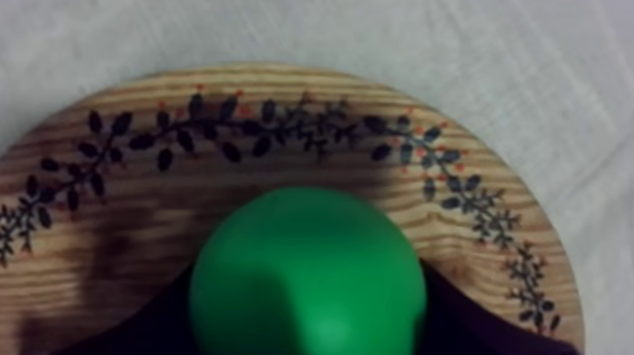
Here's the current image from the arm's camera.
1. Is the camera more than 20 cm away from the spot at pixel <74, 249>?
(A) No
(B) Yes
A
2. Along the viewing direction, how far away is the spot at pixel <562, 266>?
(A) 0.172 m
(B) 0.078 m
A
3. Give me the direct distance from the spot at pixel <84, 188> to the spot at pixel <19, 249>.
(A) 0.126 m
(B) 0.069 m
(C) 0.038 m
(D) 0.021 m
C
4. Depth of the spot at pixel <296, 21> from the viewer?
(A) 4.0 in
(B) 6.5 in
B
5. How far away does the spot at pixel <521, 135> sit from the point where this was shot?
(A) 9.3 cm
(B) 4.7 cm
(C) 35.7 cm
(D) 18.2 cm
D
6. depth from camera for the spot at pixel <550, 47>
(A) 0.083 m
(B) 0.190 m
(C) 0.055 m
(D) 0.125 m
B
